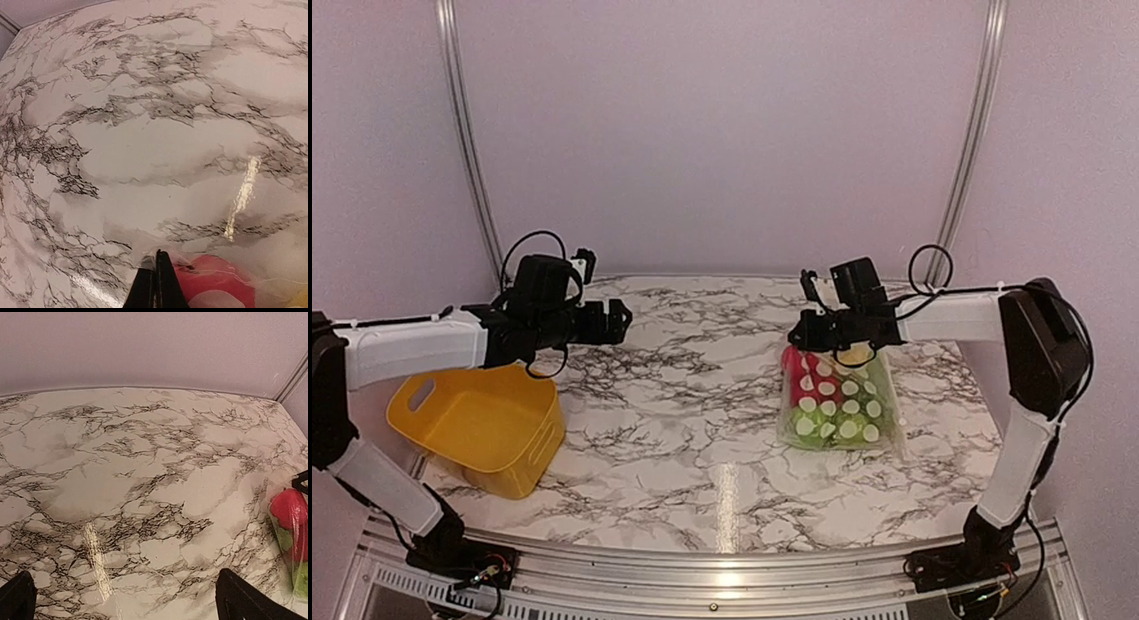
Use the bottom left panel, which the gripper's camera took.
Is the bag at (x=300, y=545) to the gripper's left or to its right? right
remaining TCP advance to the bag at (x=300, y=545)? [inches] about 4.7 inches
